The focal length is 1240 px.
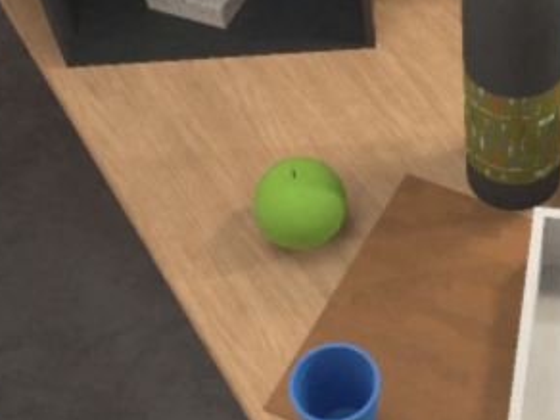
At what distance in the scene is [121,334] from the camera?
5.911 feet

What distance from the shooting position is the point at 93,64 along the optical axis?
1.267 metres

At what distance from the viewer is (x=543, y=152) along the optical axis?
103.6 centimetres

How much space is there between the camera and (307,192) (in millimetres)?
1053

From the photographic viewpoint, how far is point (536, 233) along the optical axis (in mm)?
992
